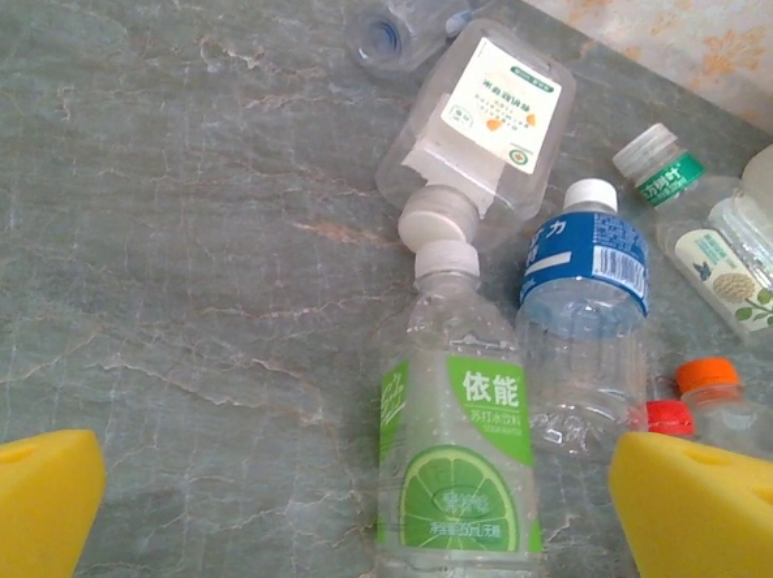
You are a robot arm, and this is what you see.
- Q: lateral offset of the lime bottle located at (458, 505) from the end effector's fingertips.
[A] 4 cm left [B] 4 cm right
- B
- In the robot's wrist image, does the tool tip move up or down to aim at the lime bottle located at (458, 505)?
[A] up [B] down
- B
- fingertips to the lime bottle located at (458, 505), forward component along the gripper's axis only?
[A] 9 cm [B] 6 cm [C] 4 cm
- B
